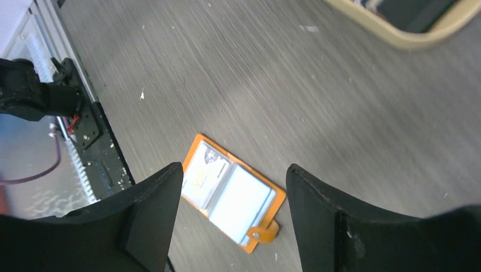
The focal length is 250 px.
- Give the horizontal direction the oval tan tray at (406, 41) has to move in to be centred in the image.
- left
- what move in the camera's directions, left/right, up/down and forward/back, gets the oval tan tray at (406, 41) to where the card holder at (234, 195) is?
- left by 0.163 metres, then down by 0.170 metres, then forward by 0.111 metres
